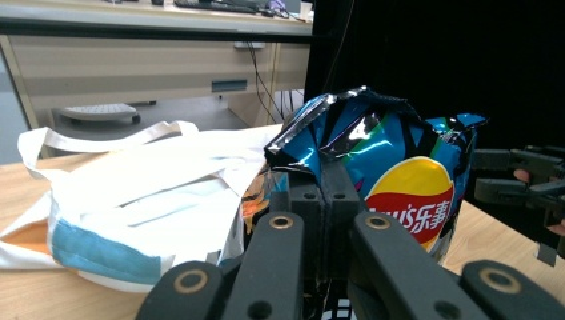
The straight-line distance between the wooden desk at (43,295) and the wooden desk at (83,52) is 124.1 centimeters.
